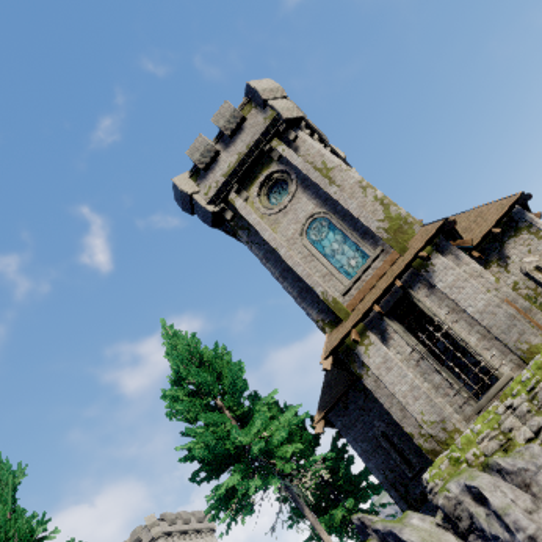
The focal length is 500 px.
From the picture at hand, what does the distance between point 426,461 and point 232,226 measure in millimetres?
14509

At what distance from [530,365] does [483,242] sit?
7098mm

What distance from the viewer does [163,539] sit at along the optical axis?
6462 cm

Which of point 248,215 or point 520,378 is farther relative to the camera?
point 248,215

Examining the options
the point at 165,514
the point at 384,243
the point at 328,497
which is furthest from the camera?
the point at 165,514

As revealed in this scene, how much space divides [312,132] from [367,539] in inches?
760

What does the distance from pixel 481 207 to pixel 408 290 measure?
20.7ft

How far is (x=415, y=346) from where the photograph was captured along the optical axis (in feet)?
55.4

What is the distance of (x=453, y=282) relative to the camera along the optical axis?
16926 mm

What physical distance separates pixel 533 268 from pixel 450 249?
3.73 metres

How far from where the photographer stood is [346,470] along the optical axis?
21562mm

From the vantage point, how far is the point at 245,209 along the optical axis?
81.1 ft

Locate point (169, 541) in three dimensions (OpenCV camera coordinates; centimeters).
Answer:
(-1290, 3521, 6498)

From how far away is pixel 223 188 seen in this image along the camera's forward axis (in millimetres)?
26269

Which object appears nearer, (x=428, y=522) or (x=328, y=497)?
(x=428, y=522)

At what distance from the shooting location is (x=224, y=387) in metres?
21.7

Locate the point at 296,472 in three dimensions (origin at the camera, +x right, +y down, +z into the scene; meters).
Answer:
(1.01, 7.68, 18.55)

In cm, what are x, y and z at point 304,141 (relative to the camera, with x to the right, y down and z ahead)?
(176, -613, 2476)

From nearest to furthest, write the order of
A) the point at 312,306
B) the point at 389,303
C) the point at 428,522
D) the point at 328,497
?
the point at 428,522, the point at 389,303, the point at 312,306, the point at 328,497

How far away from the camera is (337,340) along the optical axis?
18.9 meters

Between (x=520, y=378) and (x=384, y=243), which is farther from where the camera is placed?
(x=384, y=243)

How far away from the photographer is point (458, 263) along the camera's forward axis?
17.3 m

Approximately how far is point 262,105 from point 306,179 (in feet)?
17.4
